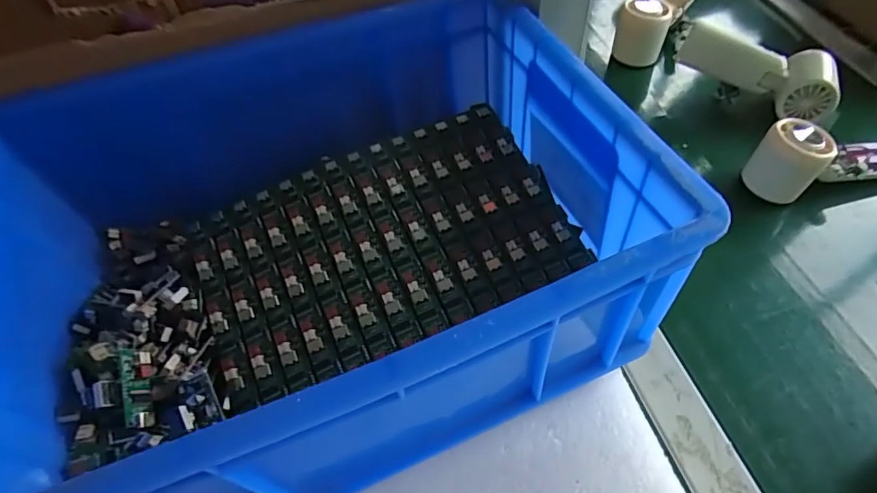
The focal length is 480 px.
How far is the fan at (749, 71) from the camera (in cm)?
49.4
